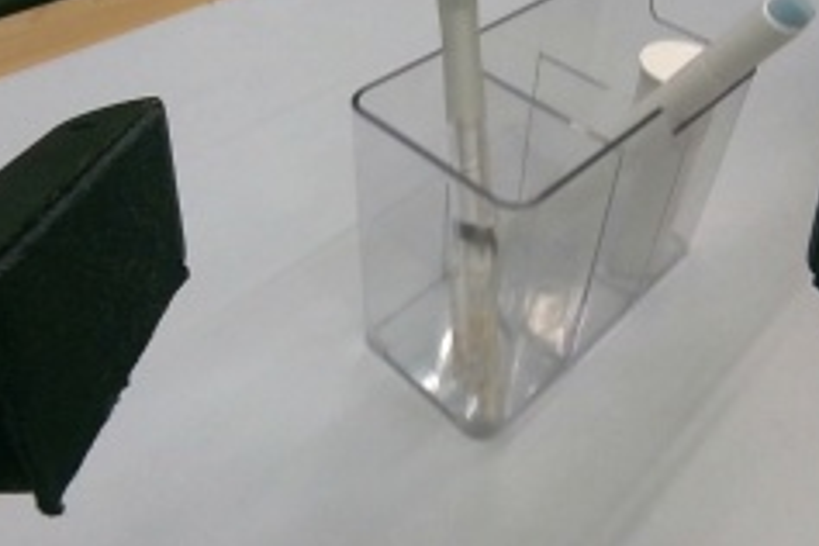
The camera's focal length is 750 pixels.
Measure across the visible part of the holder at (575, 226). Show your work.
Real span: about 14.9 cm
Edges: (367, 322), (676, 25)
Span in pixels = sqrt((676 - 367)^2 + (322 - 25)^2) = 429 px
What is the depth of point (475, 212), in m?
0.18
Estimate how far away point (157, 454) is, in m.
0.23
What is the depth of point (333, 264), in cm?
29.2
